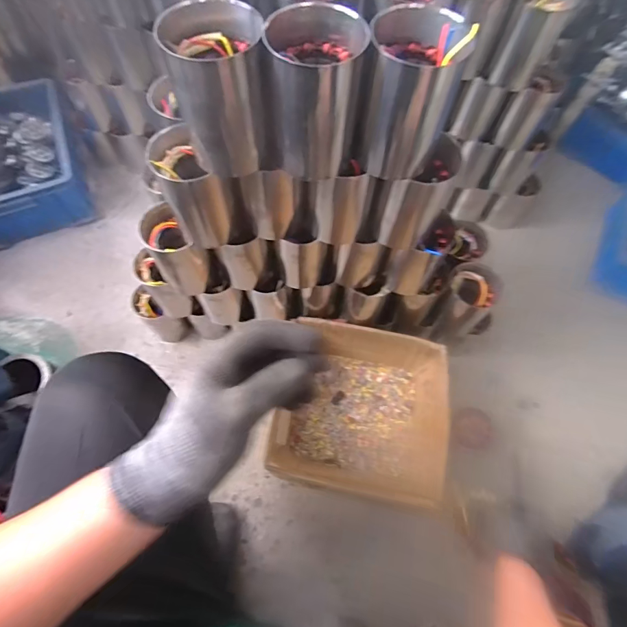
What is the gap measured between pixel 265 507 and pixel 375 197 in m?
0.595

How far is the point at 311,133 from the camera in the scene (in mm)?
410

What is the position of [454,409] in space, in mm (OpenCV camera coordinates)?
(372, 252, 1046)

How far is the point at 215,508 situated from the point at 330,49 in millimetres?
710

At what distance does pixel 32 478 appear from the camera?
37.6 centimetres

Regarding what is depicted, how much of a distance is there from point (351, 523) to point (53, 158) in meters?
1.085

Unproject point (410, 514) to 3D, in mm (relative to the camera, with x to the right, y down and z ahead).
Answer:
(178, 369, 726)

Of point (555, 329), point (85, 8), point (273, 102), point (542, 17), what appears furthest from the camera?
point (555, 329)

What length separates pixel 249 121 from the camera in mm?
401

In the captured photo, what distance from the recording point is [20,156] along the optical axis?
3.120ft

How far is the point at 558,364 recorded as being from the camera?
3.068 ft

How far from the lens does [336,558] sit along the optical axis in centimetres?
70.9

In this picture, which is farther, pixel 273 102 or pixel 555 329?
pixel 555 329

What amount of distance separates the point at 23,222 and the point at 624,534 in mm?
1360

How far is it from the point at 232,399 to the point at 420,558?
2.060 feet

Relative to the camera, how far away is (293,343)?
29.6cm

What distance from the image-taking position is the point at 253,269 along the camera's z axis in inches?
25.28

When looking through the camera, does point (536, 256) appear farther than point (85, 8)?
Yes

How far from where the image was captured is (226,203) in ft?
1.672

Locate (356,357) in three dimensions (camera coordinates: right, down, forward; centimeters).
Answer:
(9.3, 9.5, 85.6)

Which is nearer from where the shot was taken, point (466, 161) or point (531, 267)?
point (466, 161)

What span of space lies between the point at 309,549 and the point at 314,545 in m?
0.011

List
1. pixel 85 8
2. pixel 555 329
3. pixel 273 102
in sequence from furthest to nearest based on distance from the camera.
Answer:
pixel 555 329, pixel 85 8, pixel 273 102
